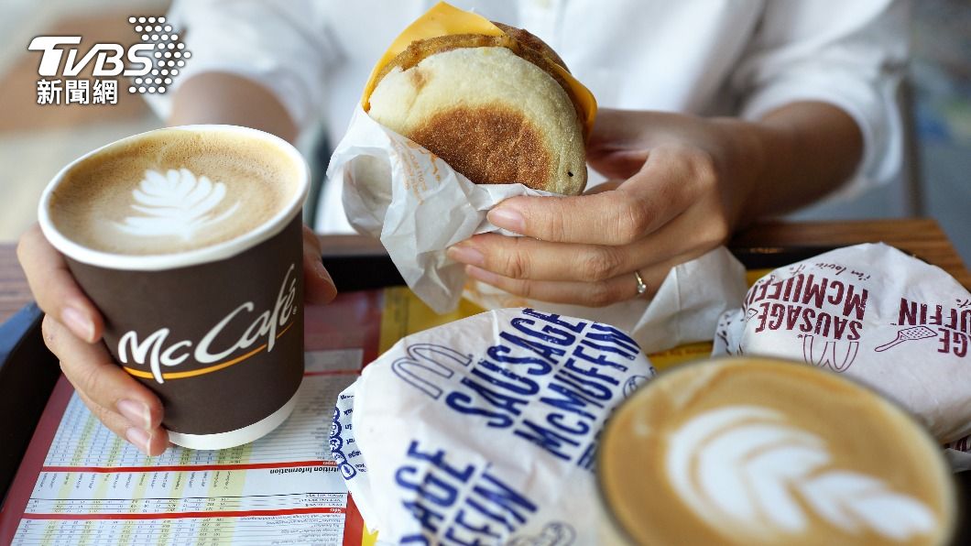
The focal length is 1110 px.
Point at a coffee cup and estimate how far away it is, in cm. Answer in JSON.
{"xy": [769, 463], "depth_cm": 31.0}
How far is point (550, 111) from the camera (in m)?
0.418
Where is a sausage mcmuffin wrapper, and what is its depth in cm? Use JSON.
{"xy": [458, 212], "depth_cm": 43.3}
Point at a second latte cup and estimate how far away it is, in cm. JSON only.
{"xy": [192, 271], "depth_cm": 35.7}
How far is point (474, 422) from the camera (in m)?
0.356
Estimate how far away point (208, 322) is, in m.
0.370
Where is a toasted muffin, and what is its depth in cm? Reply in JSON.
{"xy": [486, 109], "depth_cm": 41.5}
